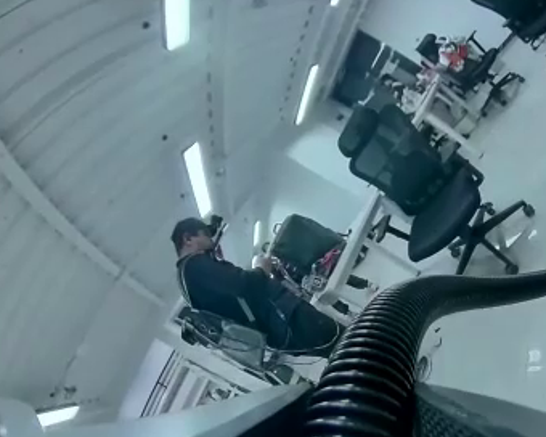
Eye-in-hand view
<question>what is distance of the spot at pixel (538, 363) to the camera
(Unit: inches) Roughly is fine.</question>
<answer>The depth of the spot at pixel (538, 363) is 16 inches.</answer>
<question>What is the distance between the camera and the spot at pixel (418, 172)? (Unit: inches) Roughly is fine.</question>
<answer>Measured from the camera, the spot at pixel (418, 172) is 50 inches away.</answer>
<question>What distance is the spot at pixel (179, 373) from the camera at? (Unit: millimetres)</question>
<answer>The camera sees the spot at pixel (179, 373) at a depth of 3444 millimetres.</answer>
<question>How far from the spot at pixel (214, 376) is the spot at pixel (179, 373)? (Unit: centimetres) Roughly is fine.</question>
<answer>A string stretched from the spot at pixel (179, 373) to the spot at pixel (214, 376) would measure 56 centimetres.</answer>
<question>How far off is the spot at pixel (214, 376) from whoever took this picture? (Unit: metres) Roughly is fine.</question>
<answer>Looking through the camera, the spot at pixel (214, 376) is about 3.45 metres away.</answer>
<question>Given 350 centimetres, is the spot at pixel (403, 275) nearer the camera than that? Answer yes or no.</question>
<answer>yes</answer>
